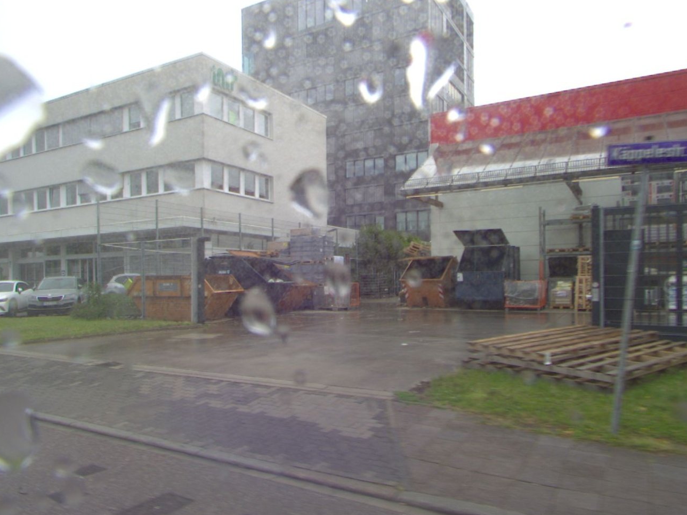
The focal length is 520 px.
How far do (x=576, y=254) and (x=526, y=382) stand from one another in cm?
1696

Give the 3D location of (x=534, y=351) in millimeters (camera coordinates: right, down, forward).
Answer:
(2496, 1188, 7050)

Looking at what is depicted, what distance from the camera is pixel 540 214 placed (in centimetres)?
2264

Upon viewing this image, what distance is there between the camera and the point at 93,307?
54.8 ft

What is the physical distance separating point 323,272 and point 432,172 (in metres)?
7.99

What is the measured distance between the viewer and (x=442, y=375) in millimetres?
7033

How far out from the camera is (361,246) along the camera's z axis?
3512cm

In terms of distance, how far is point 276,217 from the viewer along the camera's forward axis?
31.8 m

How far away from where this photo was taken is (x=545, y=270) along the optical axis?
23.6m

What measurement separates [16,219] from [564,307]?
33.8 metres

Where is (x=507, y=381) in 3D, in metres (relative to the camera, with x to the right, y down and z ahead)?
(2.09, 1.53, 6.84)

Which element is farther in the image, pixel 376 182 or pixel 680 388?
pixel 376 182

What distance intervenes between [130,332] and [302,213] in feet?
72.3

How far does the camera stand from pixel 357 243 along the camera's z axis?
3381 centimetres

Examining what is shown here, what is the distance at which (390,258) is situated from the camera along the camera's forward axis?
38.0 m

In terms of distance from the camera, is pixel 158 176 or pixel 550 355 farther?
pixel 158 176

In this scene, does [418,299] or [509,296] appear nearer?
[509,296]

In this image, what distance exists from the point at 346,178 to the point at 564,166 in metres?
49.8

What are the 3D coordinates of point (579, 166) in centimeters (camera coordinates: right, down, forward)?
(812, -301, 1899)

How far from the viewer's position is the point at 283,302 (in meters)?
20.4

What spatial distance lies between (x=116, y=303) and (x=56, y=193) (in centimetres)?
1751

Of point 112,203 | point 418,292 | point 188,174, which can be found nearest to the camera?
point 418,292

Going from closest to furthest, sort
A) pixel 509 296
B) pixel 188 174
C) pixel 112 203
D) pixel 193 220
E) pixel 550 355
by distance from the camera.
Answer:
pixel 550 355 < pixel 509 296 < pixel 193 220 < pixel 112 203 < pixel 188 174
